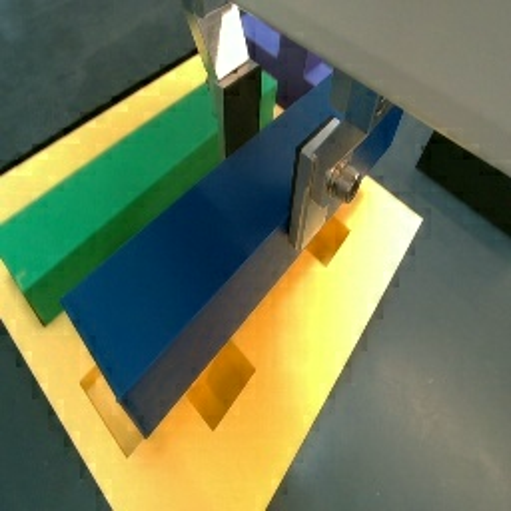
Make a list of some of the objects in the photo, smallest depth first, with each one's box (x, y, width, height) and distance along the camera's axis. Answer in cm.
- yellow board with slots: [0, 58, 421, 453], 15.0 cm
- green rectangular block: [0, 74, 275, 249], 16.2 cm
- purple notched block: [242, 14, 85, 94], 27.3 cm

